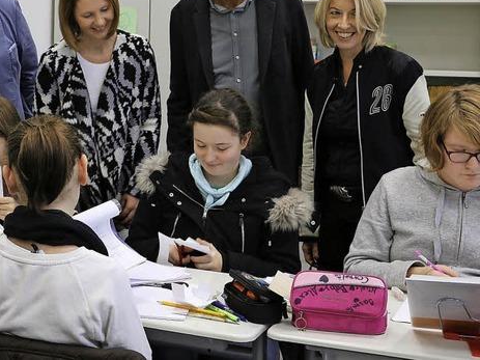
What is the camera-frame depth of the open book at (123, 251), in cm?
252.1
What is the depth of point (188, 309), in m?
2.284
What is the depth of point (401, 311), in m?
2.270
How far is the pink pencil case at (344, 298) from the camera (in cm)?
213.3
